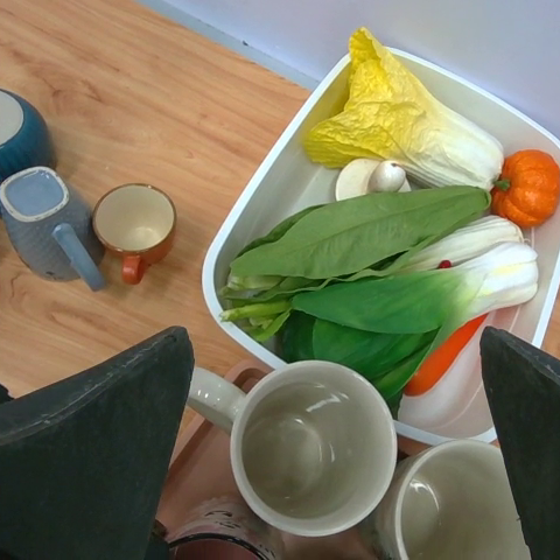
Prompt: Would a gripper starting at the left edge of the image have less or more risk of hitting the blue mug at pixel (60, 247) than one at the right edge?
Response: More

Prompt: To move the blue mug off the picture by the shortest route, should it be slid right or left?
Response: Left

